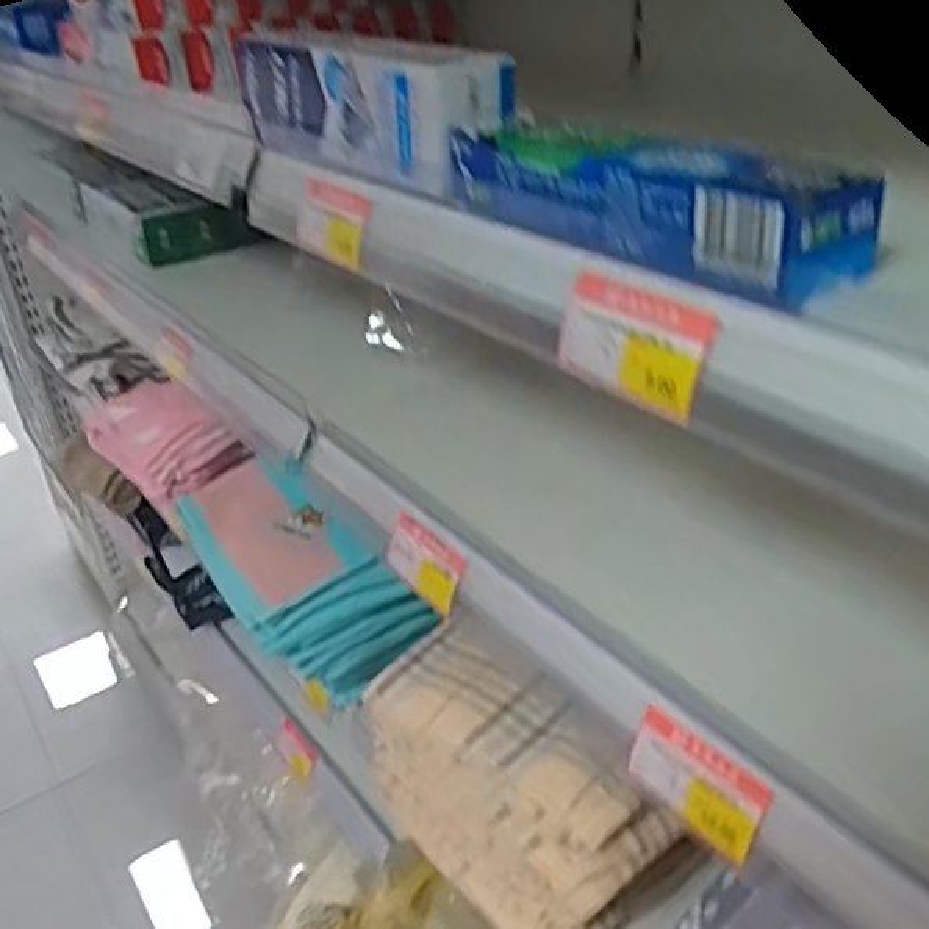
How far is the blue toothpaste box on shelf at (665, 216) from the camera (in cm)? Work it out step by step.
Endpoints: (451, 172), (877, 251)
Actual size ≈ 16.5 cm
Size in the image = sqrt((877 - 451)^2 + (251 - 172)^2) = 433 px
Focal length ≈ 980 px
Distance from the camera = focal length * actual size / size in the image = 980 * 16.5 / 433 = 37.3 cm
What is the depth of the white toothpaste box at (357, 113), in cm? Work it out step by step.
Endpoints: (237, 75), (515, 110)
Actual size ≈ 14.8 cm
Size in the image = sqrt((515 - 237)^2 + (110 - 75)^2) = 280 px
Distance from the camera = focal length * actual size / size in the image = 980 * 14.8 / 280 = 51.8 cm
